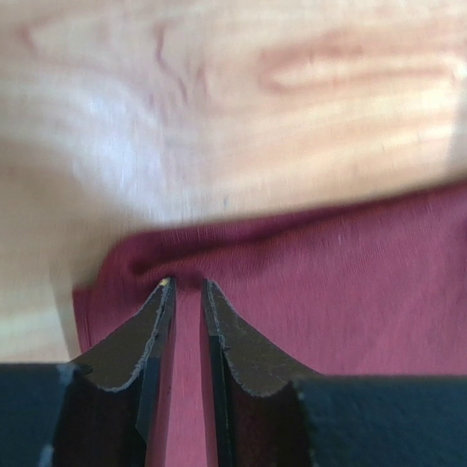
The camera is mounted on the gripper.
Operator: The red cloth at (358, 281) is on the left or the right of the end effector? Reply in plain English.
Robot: The red cloth at (358, 281) is positioned to the gripper's right.
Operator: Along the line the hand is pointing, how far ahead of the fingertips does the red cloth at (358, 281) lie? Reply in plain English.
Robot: Along the gripper's pointing direction, the red cloth at (358, 281) lies ahead of the fingertips by 43 mm.
